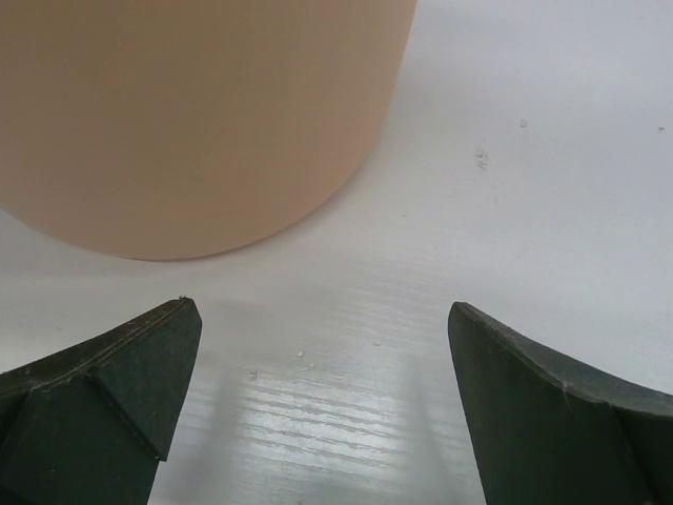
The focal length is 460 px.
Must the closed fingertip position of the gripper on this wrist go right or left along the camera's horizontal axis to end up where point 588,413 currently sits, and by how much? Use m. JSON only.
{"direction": "right", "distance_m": 0.041}

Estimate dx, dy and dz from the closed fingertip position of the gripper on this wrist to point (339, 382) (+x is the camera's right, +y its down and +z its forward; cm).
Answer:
(0.6, 3.4, 3.6)

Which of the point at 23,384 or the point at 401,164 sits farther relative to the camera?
the point at 401,164

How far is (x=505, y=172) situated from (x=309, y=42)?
0.148m

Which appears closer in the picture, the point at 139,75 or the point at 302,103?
the point at 139,75

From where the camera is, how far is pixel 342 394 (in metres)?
0.183

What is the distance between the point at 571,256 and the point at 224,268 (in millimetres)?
161

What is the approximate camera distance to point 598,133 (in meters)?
0.248

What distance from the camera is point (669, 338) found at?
0.638ft

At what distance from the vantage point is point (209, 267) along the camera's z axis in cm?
20.9

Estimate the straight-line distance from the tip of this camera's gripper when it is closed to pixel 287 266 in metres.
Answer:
0.063

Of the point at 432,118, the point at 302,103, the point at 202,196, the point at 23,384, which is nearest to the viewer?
the point at 23,384

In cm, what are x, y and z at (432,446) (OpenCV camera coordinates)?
(3.7, 7.4, 17.4)

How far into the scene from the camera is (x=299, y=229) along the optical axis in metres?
0.218

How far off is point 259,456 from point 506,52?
10.28 inches

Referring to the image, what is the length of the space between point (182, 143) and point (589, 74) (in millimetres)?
247

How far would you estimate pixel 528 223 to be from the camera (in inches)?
8.70

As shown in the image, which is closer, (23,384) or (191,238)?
(23,384)

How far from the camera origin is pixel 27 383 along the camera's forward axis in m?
0.079

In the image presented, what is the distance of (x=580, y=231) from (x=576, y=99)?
89 mm

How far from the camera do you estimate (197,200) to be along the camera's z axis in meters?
0.162

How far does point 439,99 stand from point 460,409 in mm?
168

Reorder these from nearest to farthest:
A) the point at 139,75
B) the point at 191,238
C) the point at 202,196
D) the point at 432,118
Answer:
the point at 139,75
the point at 202,196
the point at 191,238
the point at 432,118

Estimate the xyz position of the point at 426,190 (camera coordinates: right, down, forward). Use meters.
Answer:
(0.045, -0.031, 0.229)

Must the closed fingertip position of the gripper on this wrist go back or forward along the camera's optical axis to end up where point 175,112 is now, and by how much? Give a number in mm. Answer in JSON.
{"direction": "back", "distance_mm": 27}

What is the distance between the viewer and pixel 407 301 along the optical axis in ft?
0.661

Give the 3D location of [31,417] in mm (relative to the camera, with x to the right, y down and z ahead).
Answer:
(-47, 25, 69)
